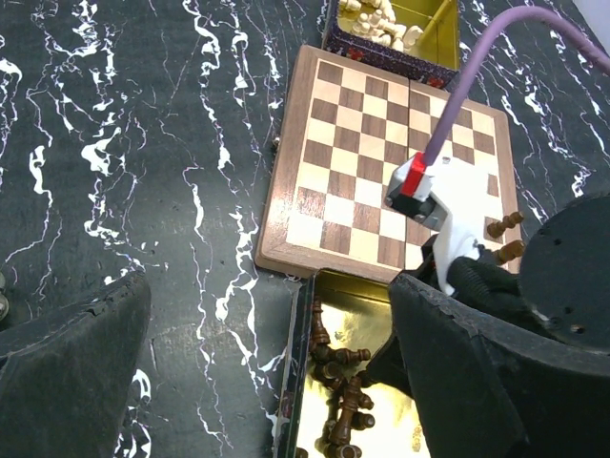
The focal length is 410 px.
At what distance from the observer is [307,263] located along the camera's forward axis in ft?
1.250

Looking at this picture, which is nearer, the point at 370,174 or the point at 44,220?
the point at 44,220

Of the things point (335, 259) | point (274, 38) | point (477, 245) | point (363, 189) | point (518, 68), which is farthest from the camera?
point (518, 68)

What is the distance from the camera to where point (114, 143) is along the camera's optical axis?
1.312ft

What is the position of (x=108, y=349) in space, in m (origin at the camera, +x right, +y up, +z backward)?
(-0.053, -0.033, -0.107)

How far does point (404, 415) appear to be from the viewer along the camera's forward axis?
0.373 meters

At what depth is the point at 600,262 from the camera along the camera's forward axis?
0.486 feet

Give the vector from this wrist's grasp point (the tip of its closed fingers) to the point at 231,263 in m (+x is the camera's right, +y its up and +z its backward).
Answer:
(-0.057, -0.014, -0.236)

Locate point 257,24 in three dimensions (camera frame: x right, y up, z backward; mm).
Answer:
(-62, 265, -531)

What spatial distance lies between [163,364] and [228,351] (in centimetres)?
5.5

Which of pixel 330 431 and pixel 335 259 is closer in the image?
pixel 330 431

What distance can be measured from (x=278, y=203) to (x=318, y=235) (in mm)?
49

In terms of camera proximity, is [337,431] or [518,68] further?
[518,68]

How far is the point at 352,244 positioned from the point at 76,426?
330 mm

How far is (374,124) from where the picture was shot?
0.480 metres

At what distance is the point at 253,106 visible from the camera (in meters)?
0.473

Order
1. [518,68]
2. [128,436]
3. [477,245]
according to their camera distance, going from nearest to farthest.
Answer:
[477,245] < [128,436] < [518,68]

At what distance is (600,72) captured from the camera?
2.368 ft

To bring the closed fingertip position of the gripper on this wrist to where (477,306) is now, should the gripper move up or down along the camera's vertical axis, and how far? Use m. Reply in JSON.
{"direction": "down", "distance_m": 0.022}

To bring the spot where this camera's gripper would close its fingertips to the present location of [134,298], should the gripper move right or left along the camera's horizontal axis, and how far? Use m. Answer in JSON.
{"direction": "left", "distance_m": 0.041}

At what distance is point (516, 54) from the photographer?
0.675 metres

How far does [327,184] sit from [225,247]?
4.82 inches

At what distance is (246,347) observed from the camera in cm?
35.8

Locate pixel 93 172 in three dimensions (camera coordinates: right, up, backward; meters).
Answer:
(-0.202, 0.054, -0.381)

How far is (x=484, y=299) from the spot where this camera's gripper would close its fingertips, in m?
0.132

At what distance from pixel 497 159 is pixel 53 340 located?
21.00 inches

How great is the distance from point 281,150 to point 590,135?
0.500m
